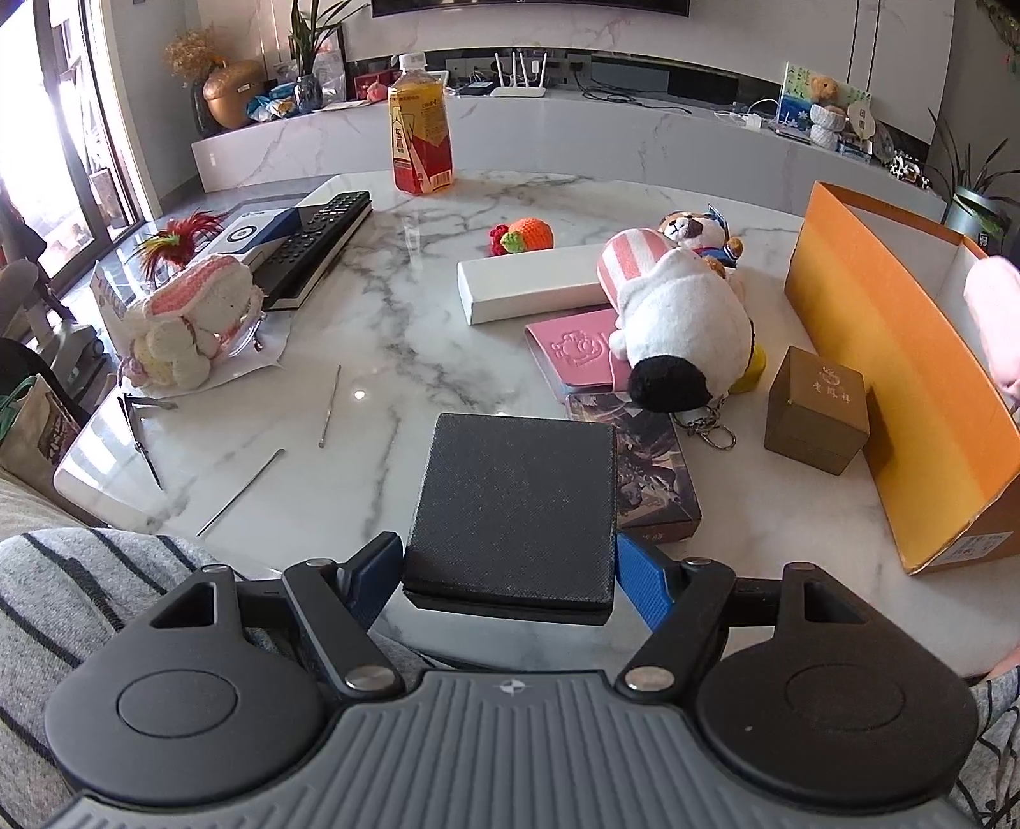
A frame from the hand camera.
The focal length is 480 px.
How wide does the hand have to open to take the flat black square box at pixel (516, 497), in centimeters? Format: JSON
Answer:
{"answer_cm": 6.0}
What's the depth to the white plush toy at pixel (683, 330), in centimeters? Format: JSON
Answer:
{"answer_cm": 22.4}
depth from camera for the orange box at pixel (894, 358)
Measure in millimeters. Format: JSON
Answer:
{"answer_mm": 217}
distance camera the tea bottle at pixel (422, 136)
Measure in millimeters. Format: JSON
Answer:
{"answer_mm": 463}
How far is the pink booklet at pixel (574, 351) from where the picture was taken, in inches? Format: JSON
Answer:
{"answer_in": 11.6}
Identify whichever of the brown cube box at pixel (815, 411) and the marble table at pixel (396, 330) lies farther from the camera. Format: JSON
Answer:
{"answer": "marble table"}
